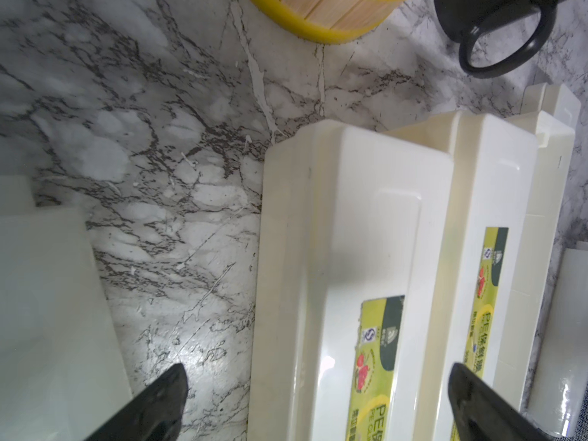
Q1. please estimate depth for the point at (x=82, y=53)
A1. 133 millimeters

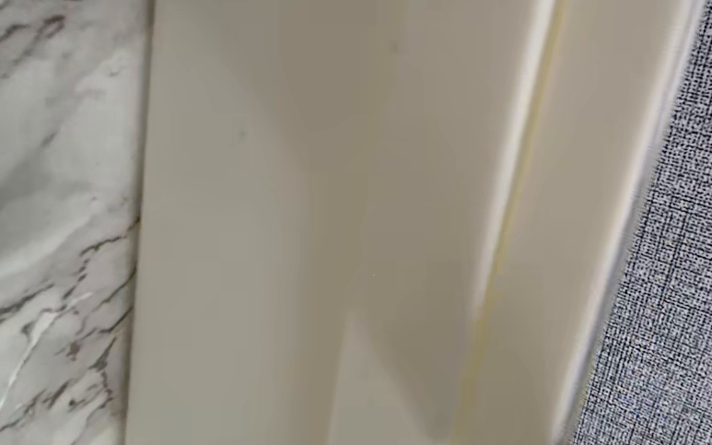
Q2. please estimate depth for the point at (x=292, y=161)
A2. 104 millimeters

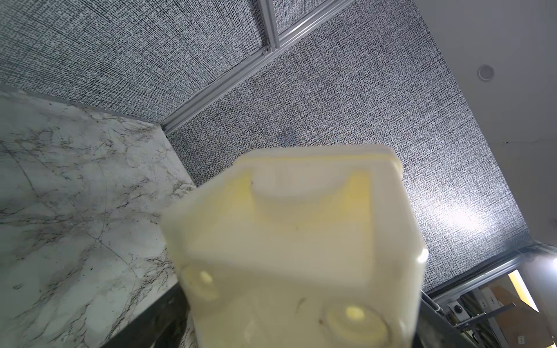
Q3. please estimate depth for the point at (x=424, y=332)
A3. 70 millimeters

